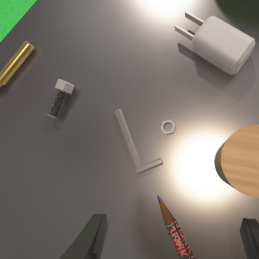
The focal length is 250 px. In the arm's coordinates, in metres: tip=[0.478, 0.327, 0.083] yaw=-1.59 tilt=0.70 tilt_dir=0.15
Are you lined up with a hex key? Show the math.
Hex key: at (132, 148)
Spot straight below the gripper: (179, 210)
Gap right in the picture: about -0.034 m
Gap up in the picture: about 0.043 m
Picture right, in the arm's axes = (cos(yaw), sin(yaw)) = (cos(-1.59), sin(-1.59)) = (-0.019, -1.000)
Picture up, in the arm's axes = (-sin(yaw), cos(yaw)) = (1.000, -0.019)
Move = gap right * picture right + gap up * picture up = -0.034 * (-0.019, -1.000) + 0.043 * (1.000, -0.019) = (0.044, 0.033) m
Target = tip + move = (0.478, 0.327) + (0.044, 0.033) = (0.522, 0.360) m
Length of the move = sqrt(0.044^2 + 0.033^2) = 0.055 m
Lined up (within 0.02 m)? 0.055 >= 0.02, so no
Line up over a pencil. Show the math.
Pencil: at (175, 233)
Spot straight below the gripper: (179, 210)
Gap right in the picture: about -0.002 m
Gap up in the picture: about -0.013 m
Picture right, in the arm's axes = (cos(yaw), sin(yaw)) = (cos(-1.59), sin(-1.59)) = (-0.019, -1.000)
Picture up, in the arm's axes = (-sin(yaw), cos(yaw)) = (1.000, -0.019)
Move = gap right * picture right + gap up * picture up = -0.002 * (-0.019, -1.000) + (-0.013) * (1.000, -0.019) = (-0.013, 0.002) m
Target = tip + move = (0.478, 0.327) + (-0.013, 0.002) = (0.465, 0.329) m
Length of the move = sqrt((-0.013)^2 + 0.002^2) = 0.013 m
Lined up before moving (within 0.02 m)? 0.013 < 0.02, so yes
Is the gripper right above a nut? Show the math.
Nut: at (165, 123)
Spot straight below the gripper: (179, 210)
Gap right in the picture: about -0.011 m
Gap up in the picture: about 0.061 m
Picture right, in the arm's axes = (cos(yaw), sin(yaw)) = (cos(-1.59), sin(-1.59)) = (-0.019, -1.000)
Picture up, in the arm's axes = (-sin(yaw), cos(yaw)) = (1.000, -0.019)
Move = gap right * picture right + gap up * picture up = -0.011 * (-0.019, -1.000) + 0.061 * (1.000, -0.019) = (0.061, 0.010) m
Target = tip + move = (0.478, 0.327) + (0.061, 0.010) = (0.539, 0.337) m
Length of the move = sqrt(0.061^2 + 0.010^2) = 0.062 m
Lined up (within 0.02 m)? 0.062 >= 0.02, so no
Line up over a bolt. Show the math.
Bolt: at (61, 95)
Spot straight below the gripper: (179, 210)
Gap right in the picture: about -0.092 m
Gap up in the picture: about 0.083 m
Picture right, in the arm's axes = (cos(yaw), sin(yaw)) = (cos(-1.59), sin(-1.59)) = (-0.019, -1.000)
Picture up, in the arm's axes = (-sin(yaw), cos(yaw)) = (1.000, -0.019)
Move = gap right * picture right + gap up * picture up = -0.092 * (-0.019, -1.000) + 0.083 * (1.000, -0.019) = (0.085, 0.090) m
Target = tip + move = (0.478, 0.327) + (0.085, 0.090) = (0.563, 0.417) m
Length of the move = sqrt(0.085^2 + 0.090^2) = 0.124 m
Lined up before moving (within 0.02 m)? 0.124 >= 0.02, so no
